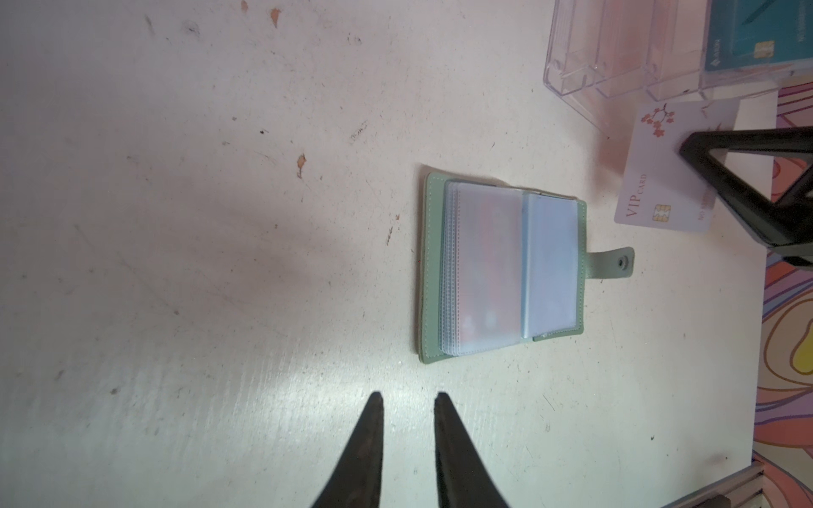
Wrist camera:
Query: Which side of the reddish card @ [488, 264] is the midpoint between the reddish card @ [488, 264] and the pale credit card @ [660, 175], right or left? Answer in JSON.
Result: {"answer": "right"}
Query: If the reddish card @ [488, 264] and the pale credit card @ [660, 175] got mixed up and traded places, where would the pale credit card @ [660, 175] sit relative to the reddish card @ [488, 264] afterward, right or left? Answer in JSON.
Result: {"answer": "left"}
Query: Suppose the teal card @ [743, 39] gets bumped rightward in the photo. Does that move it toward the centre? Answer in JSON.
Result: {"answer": "no"}
